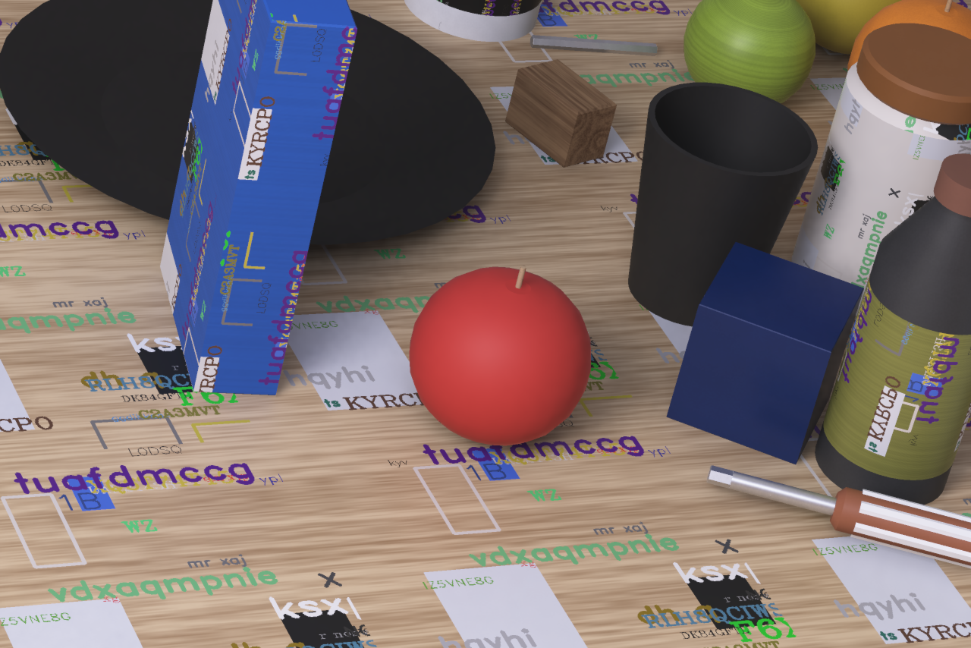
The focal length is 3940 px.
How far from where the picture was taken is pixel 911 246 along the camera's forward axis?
1.658 meters

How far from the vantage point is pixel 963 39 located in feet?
5.943

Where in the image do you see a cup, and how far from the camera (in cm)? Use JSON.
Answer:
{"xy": [711, 188], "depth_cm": 174.5}

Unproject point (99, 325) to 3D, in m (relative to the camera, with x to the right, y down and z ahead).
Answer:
(-0.166, 0.001, 1.696)

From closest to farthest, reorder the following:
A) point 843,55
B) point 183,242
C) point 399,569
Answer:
1. point 399,569
2. point 183,242
3. point 843,55

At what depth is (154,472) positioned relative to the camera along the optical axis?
1616mm

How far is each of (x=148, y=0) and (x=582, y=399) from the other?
335mm

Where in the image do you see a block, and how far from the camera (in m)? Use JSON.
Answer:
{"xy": [765, 352], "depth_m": 1.698}

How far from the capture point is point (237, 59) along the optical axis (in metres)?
1.623

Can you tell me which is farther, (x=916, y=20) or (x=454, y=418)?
(x=916, y=20)

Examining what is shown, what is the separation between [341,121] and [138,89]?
0.098 m

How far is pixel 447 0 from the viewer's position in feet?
6.454

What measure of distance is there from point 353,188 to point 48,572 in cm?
34.0

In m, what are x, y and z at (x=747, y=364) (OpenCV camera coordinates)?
(0.113, 0.018, 1.704)

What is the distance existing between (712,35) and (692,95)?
5.92 inches

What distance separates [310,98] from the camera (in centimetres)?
159.6

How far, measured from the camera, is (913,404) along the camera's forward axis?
1.680 meters

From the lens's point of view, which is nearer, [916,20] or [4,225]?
[4,225]

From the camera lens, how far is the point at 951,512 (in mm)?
1680
